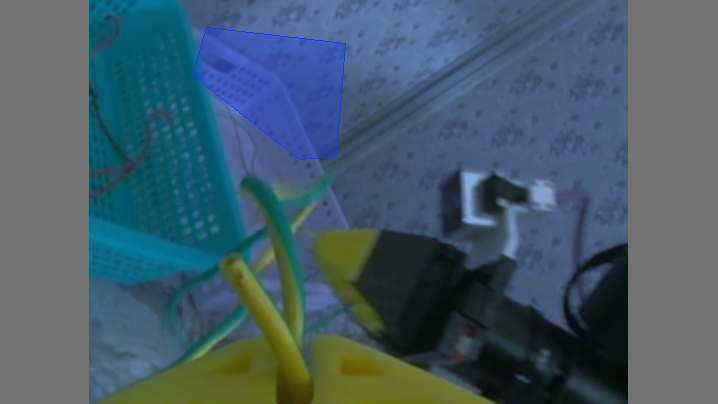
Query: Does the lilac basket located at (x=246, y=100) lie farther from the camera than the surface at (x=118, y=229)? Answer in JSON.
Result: {"result": true}
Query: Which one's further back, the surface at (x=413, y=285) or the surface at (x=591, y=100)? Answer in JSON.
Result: {"result": "surface at (x=591, y=100)"}
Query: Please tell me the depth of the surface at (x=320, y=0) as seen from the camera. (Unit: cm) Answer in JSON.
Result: {"result_cm": 78.5}
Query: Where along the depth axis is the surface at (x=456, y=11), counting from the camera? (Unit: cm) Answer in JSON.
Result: {"result_cm": 90.1}
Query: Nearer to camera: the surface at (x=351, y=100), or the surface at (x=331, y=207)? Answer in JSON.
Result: {"result": "surface at (x=331, y=207)"}
